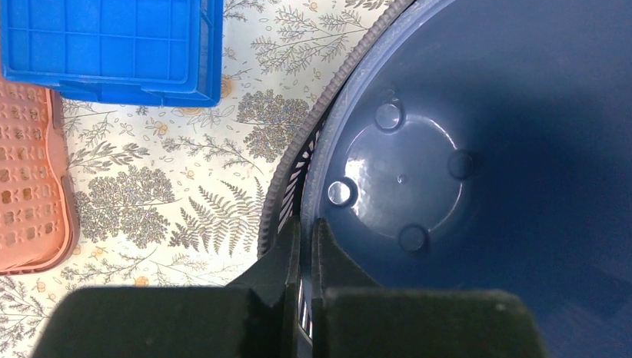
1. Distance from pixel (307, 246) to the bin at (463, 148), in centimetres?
22.8 centimetres.
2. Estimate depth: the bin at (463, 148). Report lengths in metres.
0.288 metres.
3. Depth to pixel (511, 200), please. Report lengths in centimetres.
27.2 centimetres.
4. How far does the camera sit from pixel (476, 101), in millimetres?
261 millimetres.
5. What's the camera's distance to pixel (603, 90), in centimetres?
20.7 centimetres.
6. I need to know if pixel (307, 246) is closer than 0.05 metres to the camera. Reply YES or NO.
NO.
